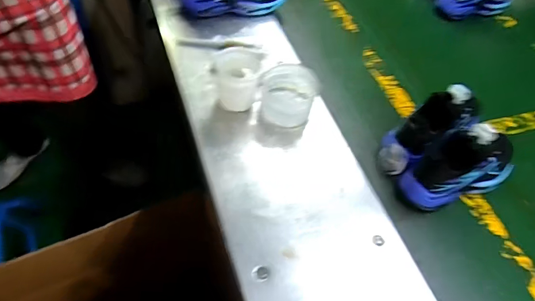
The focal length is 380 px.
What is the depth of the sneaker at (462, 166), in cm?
59.4
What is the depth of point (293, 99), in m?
0.61
